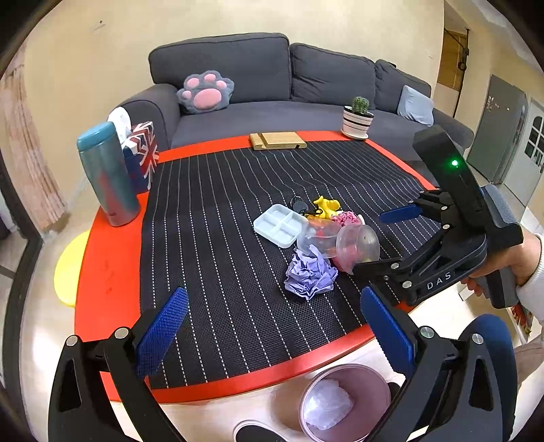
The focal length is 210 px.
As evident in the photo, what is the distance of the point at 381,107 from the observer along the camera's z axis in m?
1.200

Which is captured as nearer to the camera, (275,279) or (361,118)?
(275,279)

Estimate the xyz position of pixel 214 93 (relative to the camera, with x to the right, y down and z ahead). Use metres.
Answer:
(-0.282, -0.648, 0.804)

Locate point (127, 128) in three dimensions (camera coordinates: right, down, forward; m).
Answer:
(-0.310, -0.217, 0.322)

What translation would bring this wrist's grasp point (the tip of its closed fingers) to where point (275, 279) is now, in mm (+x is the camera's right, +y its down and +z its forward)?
(2, 20, 97)

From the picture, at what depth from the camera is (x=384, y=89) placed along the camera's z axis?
1108mm

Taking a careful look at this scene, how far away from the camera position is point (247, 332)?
18.2 centimetres

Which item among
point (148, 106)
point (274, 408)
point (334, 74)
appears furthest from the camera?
point (334, 74)

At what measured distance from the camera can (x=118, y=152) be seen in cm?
21.9

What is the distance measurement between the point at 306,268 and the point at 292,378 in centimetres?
10.9

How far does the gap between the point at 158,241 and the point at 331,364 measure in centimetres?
25.8

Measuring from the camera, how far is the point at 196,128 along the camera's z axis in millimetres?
683

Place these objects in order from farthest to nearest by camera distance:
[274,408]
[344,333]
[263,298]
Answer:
[263,298] → [344,333] → [274,408]

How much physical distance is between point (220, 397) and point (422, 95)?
76.96 inches

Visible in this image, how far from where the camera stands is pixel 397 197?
1.167 feet

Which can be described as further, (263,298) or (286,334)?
(263,298)

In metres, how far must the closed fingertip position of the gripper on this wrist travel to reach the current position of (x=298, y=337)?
0.087

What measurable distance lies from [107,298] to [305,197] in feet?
1.052

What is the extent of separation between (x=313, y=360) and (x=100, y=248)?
32.3cm

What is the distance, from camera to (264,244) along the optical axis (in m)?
0.261

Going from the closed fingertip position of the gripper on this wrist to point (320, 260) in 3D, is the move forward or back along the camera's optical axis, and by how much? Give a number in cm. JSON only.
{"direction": "forward", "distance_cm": 7.3}

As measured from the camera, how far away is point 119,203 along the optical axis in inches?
9.90

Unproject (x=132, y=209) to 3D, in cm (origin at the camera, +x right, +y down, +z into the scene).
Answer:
(-22.5, -3.3, 27.7)

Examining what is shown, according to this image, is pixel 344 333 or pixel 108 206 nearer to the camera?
pixel 344 333

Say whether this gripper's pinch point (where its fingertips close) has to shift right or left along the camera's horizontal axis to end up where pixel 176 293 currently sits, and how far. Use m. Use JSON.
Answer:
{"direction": "left", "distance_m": 0.050}

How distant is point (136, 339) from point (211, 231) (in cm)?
21.6

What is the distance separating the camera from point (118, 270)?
0.711 feet
